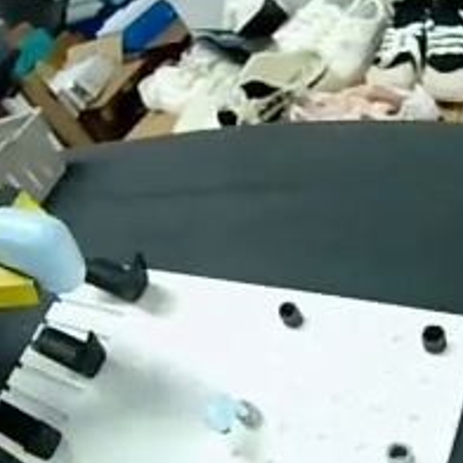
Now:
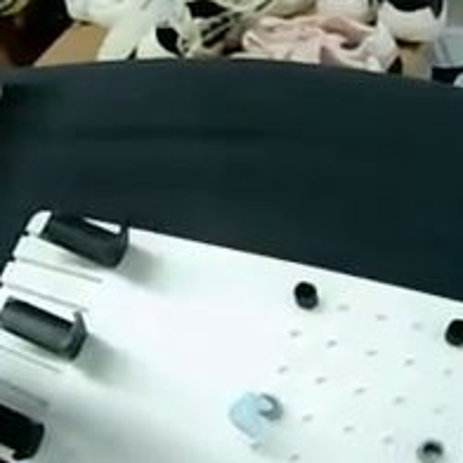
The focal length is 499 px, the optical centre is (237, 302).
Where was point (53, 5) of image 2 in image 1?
[133, 97]
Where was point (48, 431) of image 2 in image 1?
[64, 439]
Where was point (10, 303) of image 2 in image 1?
[46, 331]
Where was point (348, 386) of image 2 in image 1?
[324, 394]
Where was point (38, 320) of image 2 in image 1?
[66, 343]
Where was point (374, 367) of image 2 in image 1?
[350, 376]
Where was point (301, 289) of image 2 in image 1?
[285, 309]
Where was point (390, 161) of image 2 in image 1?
[385, 194]
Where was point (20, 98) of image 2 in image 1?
[79, 172]
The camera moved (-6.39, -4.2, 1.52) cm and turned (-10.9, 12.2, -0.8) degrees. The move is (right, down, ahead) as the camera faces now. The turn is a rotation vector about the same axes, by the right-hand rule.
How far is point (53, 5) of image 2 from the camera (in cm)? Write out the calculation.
In image 1: (133, 97)
Lens distortion: too large to triangulate
Depth ≈ 147.9 cm
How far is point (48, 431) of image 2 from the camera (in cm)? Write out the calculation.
In image 1: (64, 439)
Lens distortion: too large to triangulate
Depth ≈ 26.0 cm
